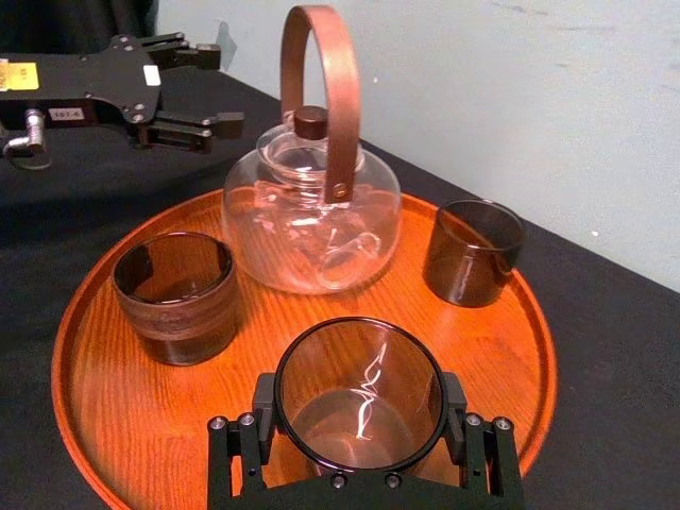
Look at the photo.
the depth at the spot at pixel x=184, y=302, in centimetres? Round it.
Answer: ~23 centimetres
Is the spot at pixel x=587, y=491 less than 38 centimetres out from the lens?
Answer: Yes
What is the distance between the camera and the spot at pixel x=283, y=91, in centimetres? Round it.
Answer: ~33 centimetres
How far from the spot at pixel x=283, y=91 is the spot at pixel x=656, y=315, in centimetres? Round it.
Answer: ~35 centimetres
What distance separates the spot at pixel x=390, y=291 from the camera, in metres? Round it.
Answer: ~0.33 metres
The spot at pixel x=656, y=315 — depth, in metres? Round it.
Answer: ~0.33 metres
